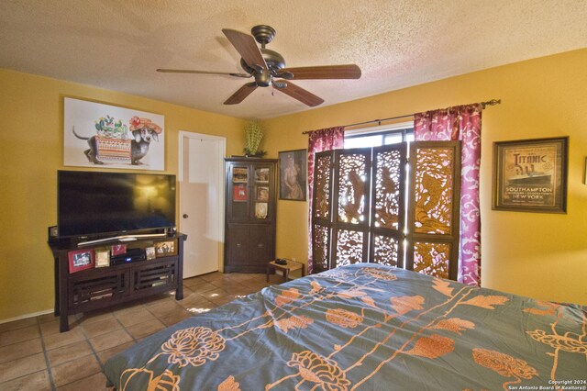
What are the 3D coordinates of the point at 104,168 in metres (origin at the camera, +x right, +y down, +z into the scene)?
(-2.35, -0.34, 3.13)

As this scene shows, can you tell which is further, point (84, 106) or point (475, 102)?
point (84, 106)

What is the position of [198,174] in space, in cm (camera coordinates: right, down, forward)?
(-154, -34, 411)

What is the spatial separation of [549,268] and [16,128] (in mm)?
5183

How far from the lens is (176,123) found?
3.73m

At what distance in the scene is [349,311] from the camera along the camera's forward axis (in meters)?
1.31

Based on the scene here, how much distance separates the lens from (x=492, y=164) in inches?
92.8

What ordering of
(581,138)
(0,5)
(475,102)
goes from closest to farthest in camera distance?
(0,5) → (581,138) → (475,102)

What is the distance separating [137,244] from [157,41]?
2252 mm

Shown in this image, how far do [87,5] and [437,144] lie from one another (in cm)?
296

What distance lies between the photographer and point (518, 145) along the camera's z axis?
2223 mm

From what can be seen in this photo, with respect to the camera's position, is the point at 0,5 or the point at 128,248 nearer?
the point at 0,5

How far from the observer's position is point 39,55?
2291mm

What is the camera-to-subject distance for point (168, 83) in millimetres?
2885

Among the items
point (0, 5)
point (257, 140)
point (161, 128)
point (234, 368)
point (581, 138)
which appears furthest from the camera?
point (257, 140)

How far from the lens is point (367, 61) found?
2287 mm

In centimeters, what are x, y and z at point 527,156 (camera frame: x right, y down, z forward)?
(202, -34, 218)

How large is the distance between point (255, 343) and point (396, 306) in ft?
2.63

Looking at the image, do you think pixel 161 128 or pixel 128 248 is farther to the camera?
pixel 161 128

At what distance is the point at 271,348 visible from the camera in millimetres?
1000

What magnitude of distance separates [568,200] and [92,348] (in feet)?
13.7

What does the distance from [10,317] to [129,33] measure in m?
3.11

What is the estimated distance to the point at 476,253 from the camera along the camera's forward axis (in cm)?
235
